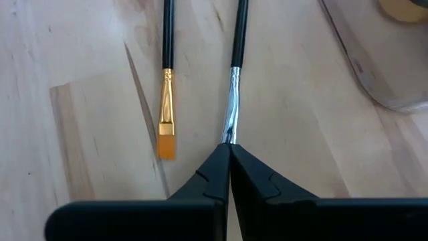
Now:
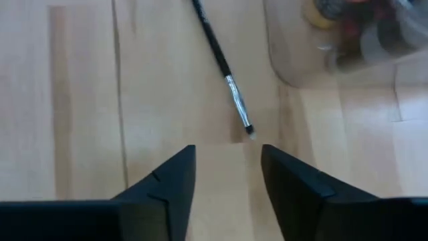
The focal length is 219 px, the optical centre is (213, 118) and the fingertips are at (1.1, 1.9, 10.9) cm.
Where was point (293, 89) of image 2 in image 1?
[402, 116]
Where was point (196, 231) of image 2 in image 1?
out of view
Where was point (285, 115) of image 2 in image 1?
[404, 157]
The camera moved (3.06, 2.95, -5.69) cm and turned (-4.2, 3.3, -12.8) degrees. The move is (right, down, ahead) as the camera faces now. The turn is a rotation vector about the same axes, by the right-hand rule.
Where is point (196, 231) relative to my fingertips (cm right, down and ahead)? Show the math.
Match in image 1: out of view, so can't triangulate
Estimated depth ≈ 15.5 cm
Right of the camera = (x − centre x) × depth ÷ focal length = (196 − 213) × 15.5 ÷ 219 = -1.2 cm
Down from the camera = (y − centre y) × depth ÷ focal length = (231 − 118) × 15.5 ÷ 219 = 8.0 cm
Offset = (right, down, depth) − fingertips = (-1.2, 8.0, 15.5) − (1.1, 1.9, 10.9) = (-2.3, 6.1, 4.6) cm
Between the fingers? no
